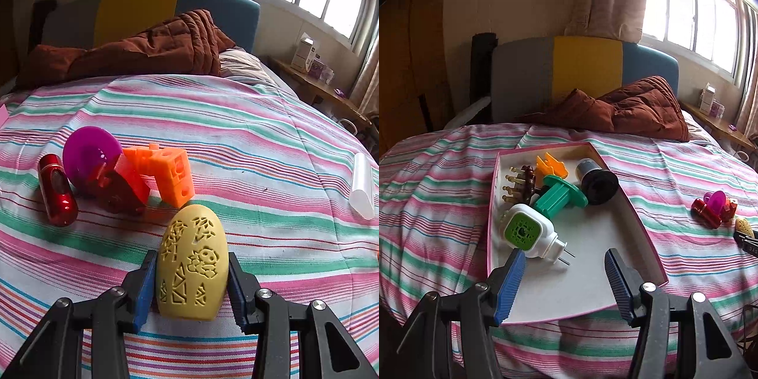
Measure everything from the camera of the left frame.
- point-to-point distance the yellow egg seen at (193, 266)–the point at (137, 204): 5.6 cm.
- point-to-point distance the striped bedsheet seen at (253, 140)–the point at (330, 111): 82.1 cm.
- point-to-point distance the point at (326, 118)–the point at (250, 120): 28.7 cm.
